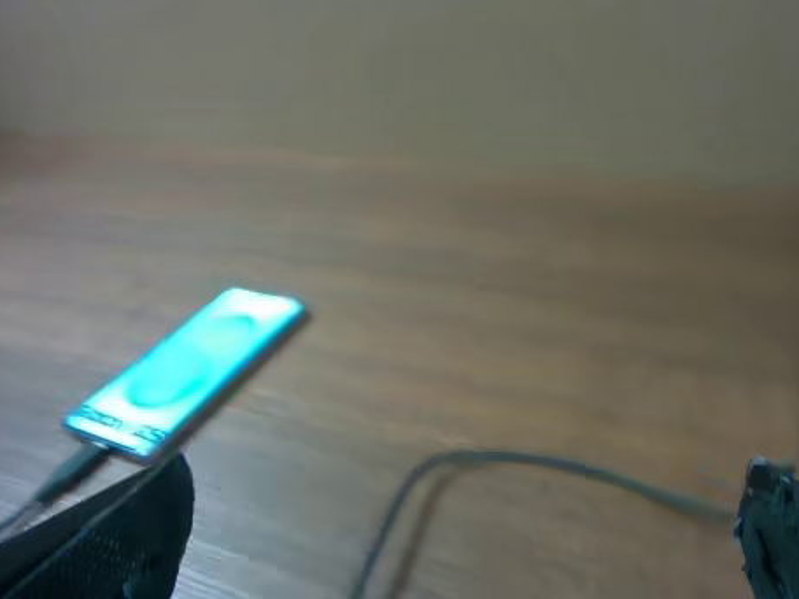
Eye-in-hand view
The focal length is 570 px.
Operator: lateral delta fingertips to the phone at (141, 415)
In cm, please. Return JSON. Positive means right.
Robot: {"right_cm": -18.2}
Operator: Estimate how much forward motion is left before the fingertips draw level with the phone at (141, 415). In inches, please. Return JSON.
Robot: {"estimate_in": 7.1}
